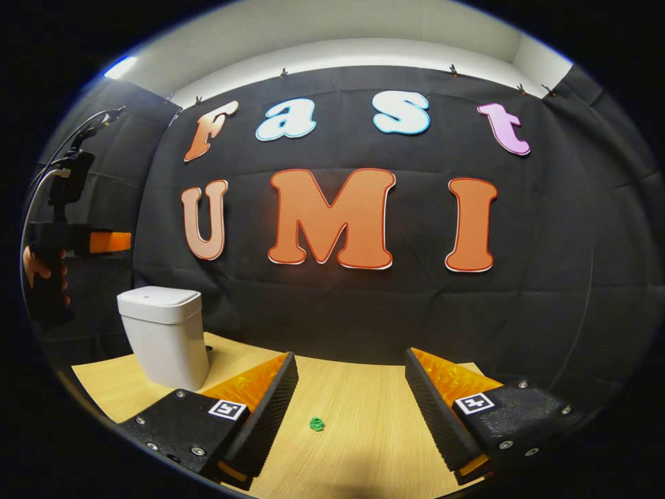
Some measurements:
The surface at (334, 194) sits 60.0 cm from the camera.
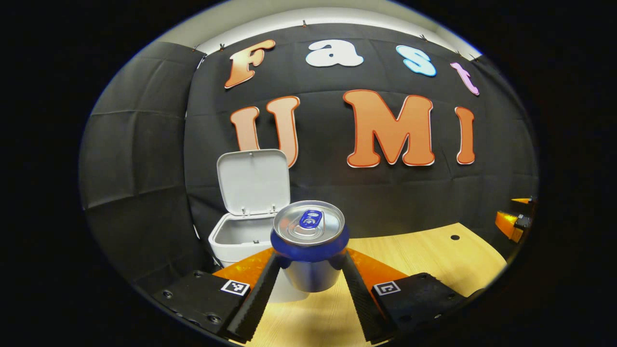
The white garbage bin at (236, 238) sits 42.7 cm from the camera.
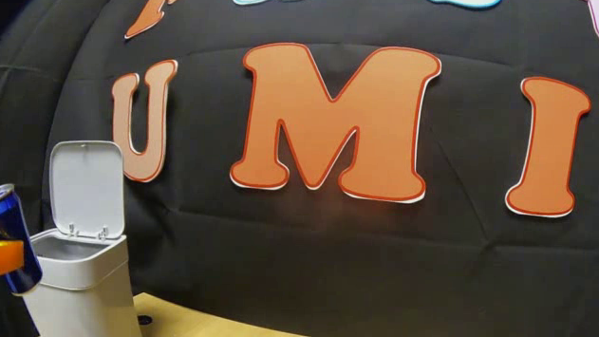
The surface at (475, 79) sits 44.7 cm from the camera.
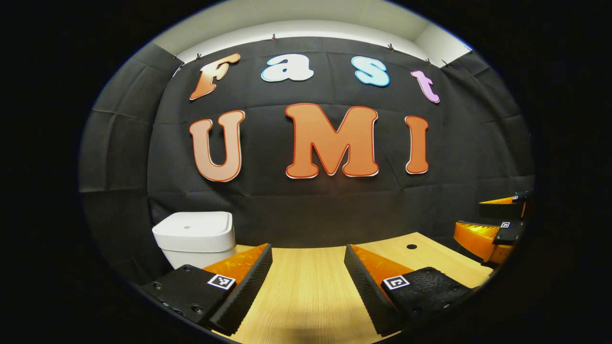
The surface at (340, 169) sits 47.3 cm from the camera.
